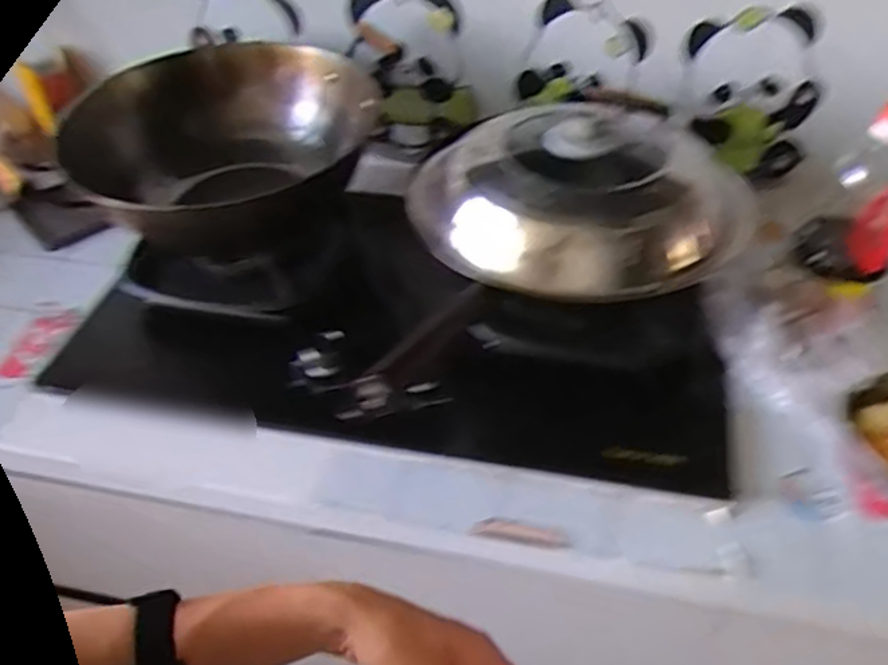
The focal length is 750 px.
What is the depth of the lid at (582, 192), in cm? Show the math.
Edges: (406, 208), (758, 208)
Actual span ≈ 35.3 cm
Span in pixels = 758 - 406 = 352 px
Depth = focal length · actual span / span in pixels = 750 · 35.3 / 352 = 75.2 cm
